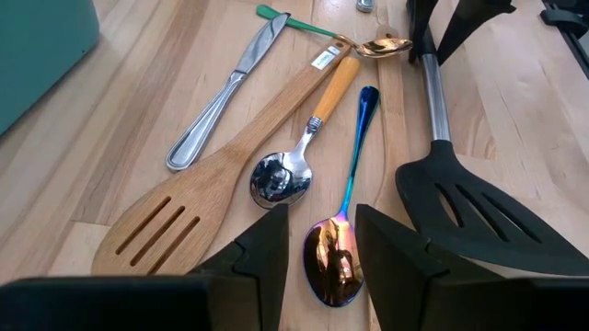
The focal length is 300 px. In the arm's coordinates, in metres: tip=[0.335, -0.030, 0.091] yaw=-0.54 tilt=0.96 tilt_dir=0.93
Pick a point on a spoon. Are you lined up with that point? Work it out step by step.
Spoon: at (329, 252)
Going straight down, the gripper lands at: (292, 282)
Offset right in the picture ≈ 0.021 m
Offset up in the picture ≈ 0.014 m
Picture right, in the arm's axes = (cos(yaw), sin(yaw)) = (cos(-0.54), sin(-0.54)) = (0.858, -0.514)
Picture up, in the arm's axes = (-sin(yaw), cos(yaw)) = (0.514, 0.858)
Move = offset right × picture right + offset up × picture up = 0.021 × (0.858, -0.514) + 0.014 × (0.514, 0.858) = (0.025, 0.001) m
Goal = tip + move = (0.335, -0.030) + (0.025, 0.001) = (0.360, -0.029) m
Length of the move = √(0.025² + 0.001²) = 0.025 m
Lined up (within 0.02 m)? 0.025 ≥ 0.02, so no
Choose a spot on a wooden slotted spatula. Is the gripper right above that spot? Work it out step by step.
Wooden slotted spatula: at (158, 239)
Going straight down, the gripper lands at: (292, 282)
Offset right in the picture ≈ -0.083 m
Offset up in the picture ≈ 0.020 m
Picture right, in the arm's axes = (cos(yaw), sin(yaw)) = (cos(-0.54), sin(-0.54)) = (0.858, -0.514)
Picture up, in the arm's axes = (-sin(yaw), cos(yaw)) = (0.514, 0.858)
Move = offset right × picture right + offset up × picture up = -0.083 × (0.858, -0.514) + 0.020 × (0.514, 0.858) = (-0.061, 0.060) m
Goal = tip + move = (0.335, -0.030) + (-0.061, 0.060) = (0.274, 0.030) m
Length of the move = √((-0.061)² + 0.060²) = 0.086 m
Lined up (within 0.02 m)? 0.086 ≥ 0.02, so no
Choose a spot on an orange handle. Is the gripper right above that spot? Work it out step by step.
Orange handle: at (346, 70)
Going straight down, the gripper lands at: (292, 282)
Offset right in the picture ≈ 0.049 m
Offset up in the picture ≈ 0.191 m
Picture right, in the arm's axes = (cos(yaw), sin(yaw)) = (cos(-0.54), sin(-0.54)) = (0.858, -0.514)
Picture up, in the arm's axes = (-sin(yaw), cos(yaw)) = (0.514, 0.858)
Move = offset right × picture right + offset up × picture up = 0.049 × (0.858, -0.514) + 0.191 × (0.514, 0.858) = (0.140, 0.139) m
Goal = tip + move = (0.335, -0.030) + (0.140, 0.139) = (0.475, 0.109) m
Length of the move = √(0.140² + 0.139²) = 0.197 m
Lined up (within 0.02 m)? 0.197 ≥ 0.02, so no
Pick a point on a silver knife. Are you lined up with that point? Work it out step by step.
Silver knife: at (189, 146)
Going straight down, the gripper lands at: (292, 282)
Offset right in the picture ≈ -0.079 m
Offset up in the picture ≈ 0.094 m
Picture right, in the arm's axes = (cos(yaw), sin(yaw)) = (cos(-0.54), sin(-0.54)) = (0.858, -0.514)
Picture up, in the arm's axes = (-sin(yaw), cos(yaw)) = (0.514, 0.858)
Move = offset right × picture right + offset up × picture up = -0.079 × (0.858, -0.514) + 0.094 × (0.514, 0.858) = (-0.019, 0.121) m
Goal = tip + move = (0.335, -0.030) + (-0.019, 0.121) = (0.316, 0.091) m
Length of the move = √((-0.019)² + 0.121²) = 0.122 m
Lined up (within 0.02 m)? 0.122 ≥ 0.02, so no
